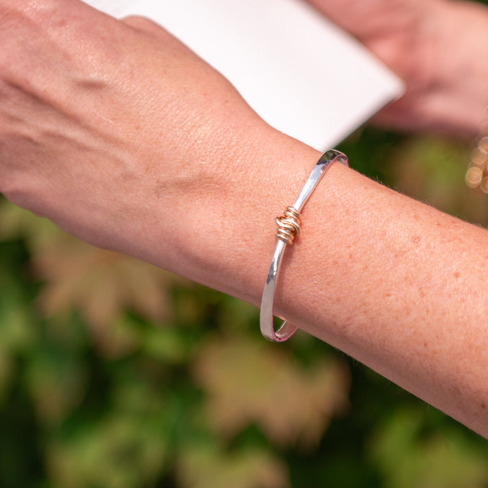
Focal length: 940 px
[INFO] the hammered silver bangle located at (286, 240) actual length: 6.2 centimeters
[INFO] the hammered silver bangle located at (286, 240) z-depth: 30.6 centimeters
